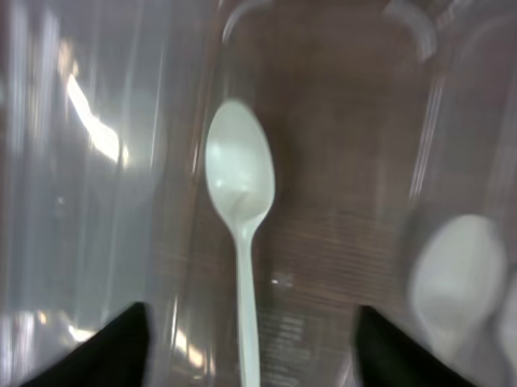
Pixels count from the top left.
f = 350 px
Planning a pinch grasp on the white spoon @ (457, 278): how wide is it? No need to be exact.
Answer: 58mm
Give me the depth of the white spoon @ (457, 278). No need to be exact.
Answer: 169mm
